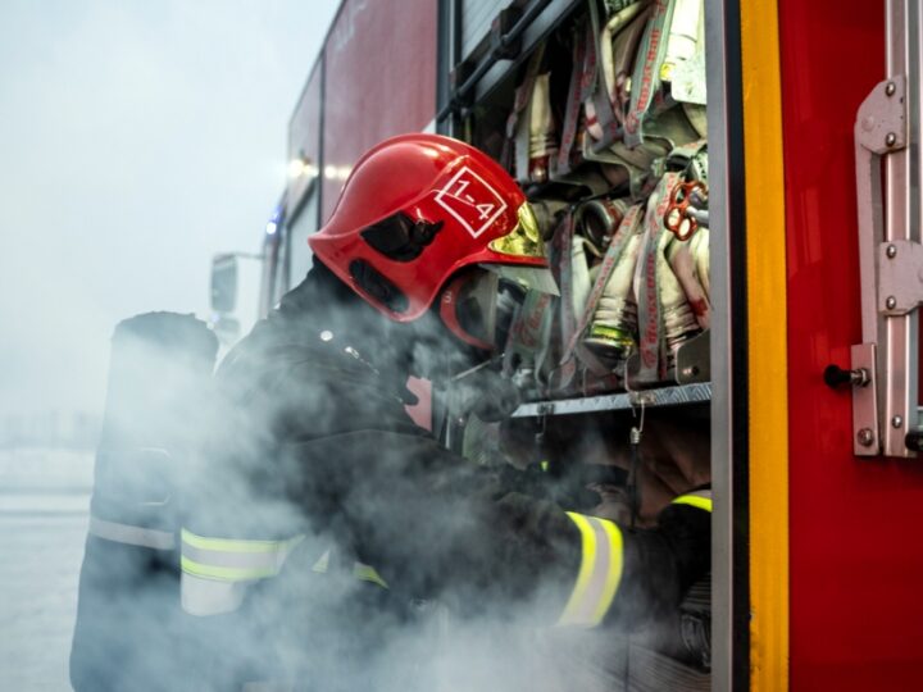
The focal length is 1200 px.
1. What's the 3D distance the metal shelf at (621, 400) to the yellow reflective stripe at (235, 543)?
~2.0 ft
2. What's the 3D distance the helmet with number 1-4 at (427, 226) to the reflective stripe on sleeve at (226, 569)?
~1.8 ft
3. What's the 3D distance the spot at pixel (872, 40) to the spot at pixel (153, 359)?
~3.6 ft
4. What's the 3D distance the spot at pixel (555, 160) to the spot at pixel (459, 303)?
~1.7 ft
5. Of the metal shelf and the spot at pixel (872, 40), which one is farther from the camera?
the metal shelf
